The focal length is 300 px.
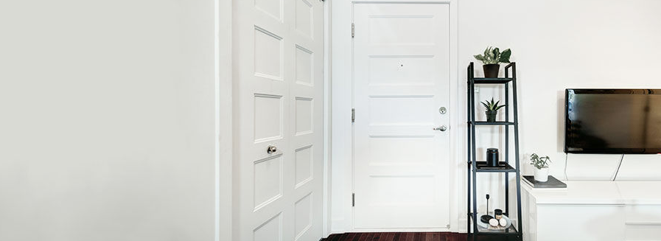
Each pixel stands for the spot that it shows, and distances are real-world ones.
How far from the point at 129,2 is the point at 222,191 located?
0.71m

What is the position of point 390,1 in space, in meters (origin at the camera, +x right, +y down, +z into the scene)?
(0.48, -0.95, 2.37)

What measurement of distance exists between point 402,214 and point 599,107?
1.65 metres

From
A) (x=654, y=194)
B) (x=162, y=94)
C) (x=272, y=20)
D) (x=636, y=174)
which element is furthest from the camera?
(x=636, y=174)

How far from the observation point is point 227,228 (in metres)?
1.20

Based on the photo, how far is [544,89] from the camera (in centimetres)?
228

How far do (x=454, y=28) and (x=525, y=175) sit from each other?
1278mm

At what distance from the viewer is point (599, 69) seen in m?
2.25

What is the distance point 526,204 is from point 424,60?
1287 mm

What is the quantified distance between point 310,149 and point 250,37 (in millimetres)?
930

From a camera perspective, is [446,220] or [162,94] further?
[446,220]

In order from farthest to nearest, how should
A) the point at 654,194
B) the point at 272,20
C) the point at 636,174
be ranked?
the point at 636,174
the point at 654,194
the point at 272,20

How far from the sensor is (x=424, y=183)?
240 cm

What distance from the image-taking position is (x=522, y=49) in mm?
2290

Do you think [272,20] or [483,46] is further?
[483,46]

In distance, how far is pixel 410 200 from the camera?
2.41 m

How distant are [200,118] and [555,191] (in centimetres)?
221

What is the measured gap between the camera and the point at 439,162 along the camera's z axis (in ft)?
7.80

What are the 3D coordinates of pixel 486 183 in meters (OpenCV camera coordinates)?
(1.25, 0.50, 2.35)

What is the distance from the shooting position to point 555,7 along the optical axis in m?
2.27

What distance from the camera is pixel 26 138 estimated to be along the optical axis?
0.61 m

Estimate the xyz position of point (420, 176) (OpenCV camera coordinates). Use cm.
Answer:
(73, 45, 240)

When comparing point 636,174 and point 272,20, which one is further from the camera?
point 636,174
